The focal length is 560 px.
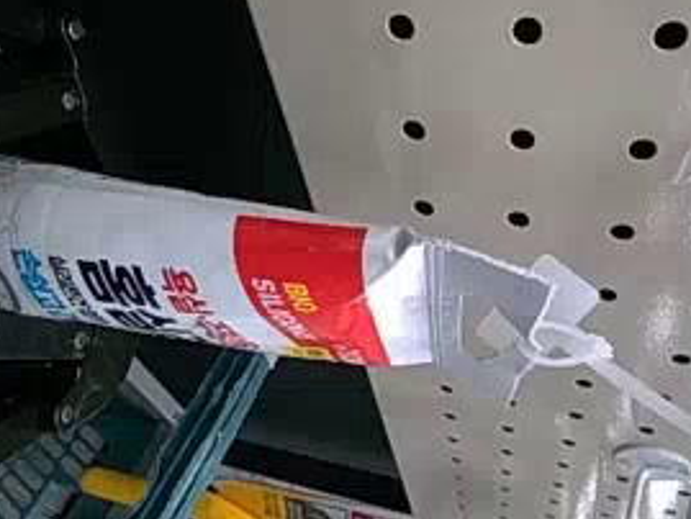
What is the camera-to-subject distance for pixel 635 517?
0.244 m

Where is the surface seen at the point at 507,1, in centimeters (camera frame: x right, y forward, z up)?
(3.5, 11.5, 5.5)

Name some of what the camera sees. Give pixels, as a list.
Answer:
- red-and-white tube [242, 286]

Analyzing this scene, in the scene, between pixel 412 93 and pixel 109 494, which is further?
pixel 109 494

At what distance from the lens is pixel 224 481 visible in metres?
0.247

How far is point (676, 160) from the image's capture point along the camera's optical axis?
0.416 ft

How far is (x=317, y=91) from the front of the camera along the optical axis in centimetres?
15.2

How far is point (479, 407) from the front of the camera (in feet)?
0.851

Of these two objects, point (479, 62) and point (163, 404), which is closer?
point (479, 62)

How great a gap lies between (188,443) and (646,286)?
0.142 meters

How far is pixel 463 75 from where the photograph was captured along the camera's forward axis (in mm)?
132

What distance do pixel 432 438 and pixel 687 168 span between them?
0.712 ft

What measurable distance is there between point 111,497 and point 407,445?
155 mm

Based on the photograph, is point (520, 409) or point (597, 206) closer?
point (597, 206)

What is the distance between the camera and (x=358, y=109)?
15.1cm

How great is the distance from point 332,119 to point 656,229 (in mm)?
95

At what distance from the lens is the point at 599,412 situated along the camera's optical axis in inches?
8.90

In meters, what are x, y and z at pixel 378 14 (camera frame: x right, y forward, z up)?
(0.008, 0.128, 0.057)
